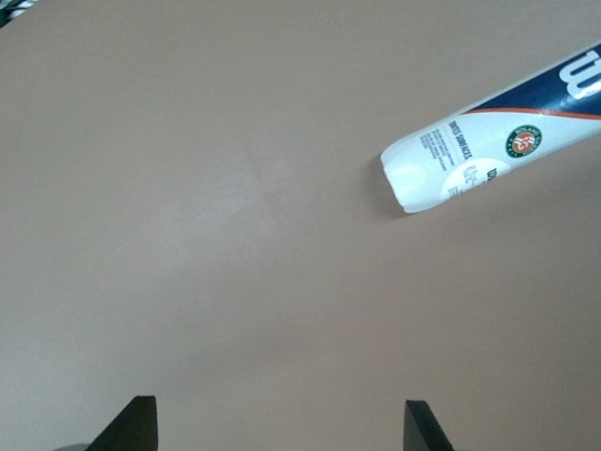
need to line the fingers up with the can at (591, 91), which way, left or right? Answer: Right.
